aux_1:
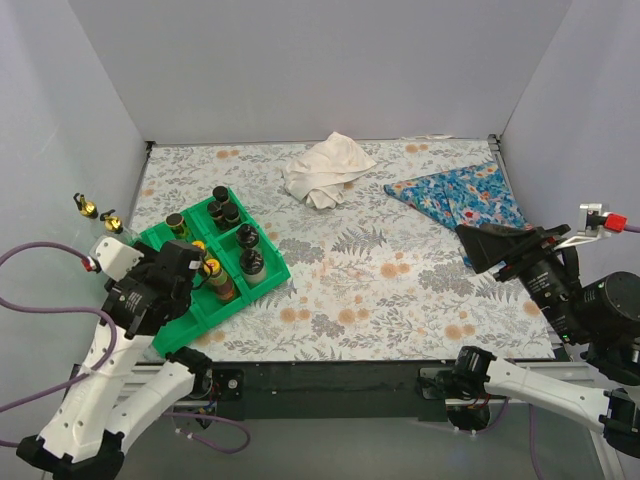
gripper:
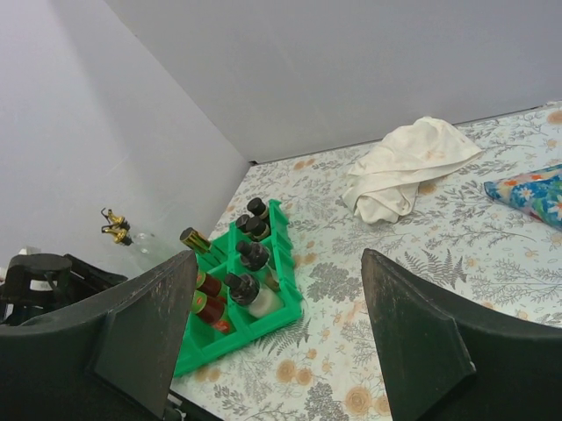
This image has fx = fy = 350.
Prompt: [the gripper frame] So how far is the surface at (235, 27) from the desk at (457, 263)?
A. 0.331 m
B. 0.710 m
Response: B

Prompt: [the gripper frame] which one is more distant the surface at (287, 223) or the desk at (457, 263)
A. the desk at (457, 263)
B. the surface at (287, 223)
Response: B

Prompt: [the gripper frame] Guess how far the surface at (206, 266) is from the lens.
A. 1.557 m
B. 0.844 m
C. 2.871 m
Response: B

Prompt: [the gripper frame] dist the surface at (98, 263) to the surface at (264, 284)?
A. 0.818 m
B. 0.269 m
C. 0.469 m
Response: C

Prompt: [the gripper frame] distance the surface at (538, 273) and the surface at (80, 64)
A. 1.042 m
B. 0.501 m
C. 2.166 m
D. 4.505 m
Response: A

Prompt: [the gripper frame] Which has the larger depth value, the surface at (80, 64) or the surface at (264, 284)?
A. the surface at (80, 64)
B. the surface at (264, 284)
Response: A

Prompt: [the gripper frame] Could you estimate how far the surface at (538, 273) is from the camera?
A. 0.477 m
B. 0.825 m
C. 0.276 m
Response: A

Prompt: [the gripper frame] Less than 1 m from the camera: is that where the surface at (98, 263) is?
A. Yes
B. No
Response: A

